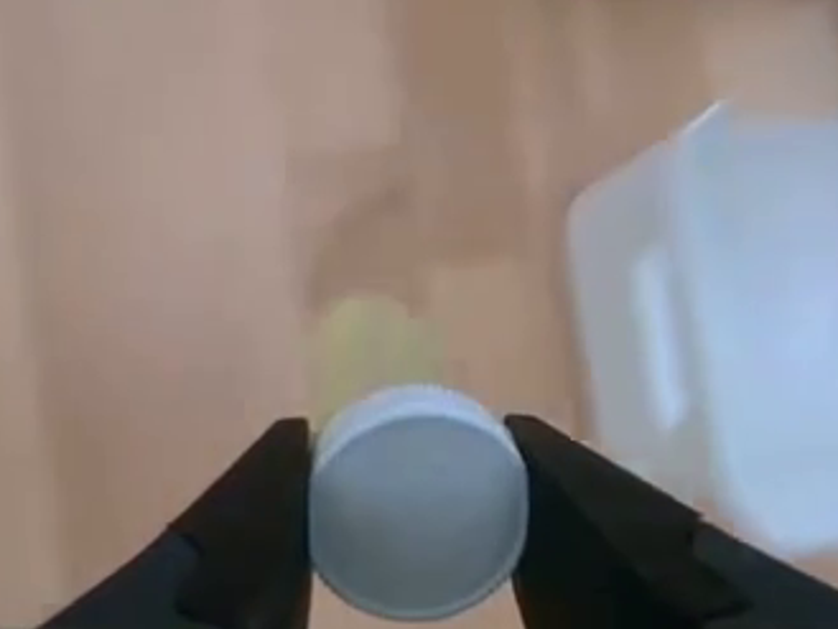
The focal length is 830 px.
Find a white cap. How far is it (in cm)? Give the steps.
Position in the image: (419, 485)
Edge pixels: (417, 385), (417, 620)
Size in the image = 620 - 385 = 235 px
True size: about 2.7 cm
Depth = focal length * true size / size in the image = 830 * 2.7 / 235 = 9.5 cm
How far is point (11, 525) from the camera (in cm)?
27.0
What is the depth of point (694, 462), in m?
0.26
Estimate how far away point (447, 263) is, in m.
0.32
